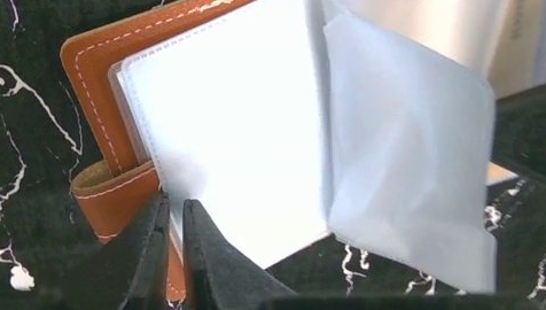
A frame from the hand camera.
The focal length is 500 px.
### From this vantage point, how far off is the spot at pixel 123,70? Roughly is fine. Reply in plain English.
13 cm or so.

### Give me the range from the camera to the spot at pixel 14,94. Roughly is fine. Reply in plain English.
About 13 cm from the camera.

### Identify whichever of the spot at pixel 343,167 and the spot at pixel 251,8 lies farther from the camera. Reply in plain English.
I'd go with the spot at pixel 343,167.

### Give me the range from the camera to the spot at pixel 31,252. Roughly is fine. Reply in plain English.
17 cm or so.

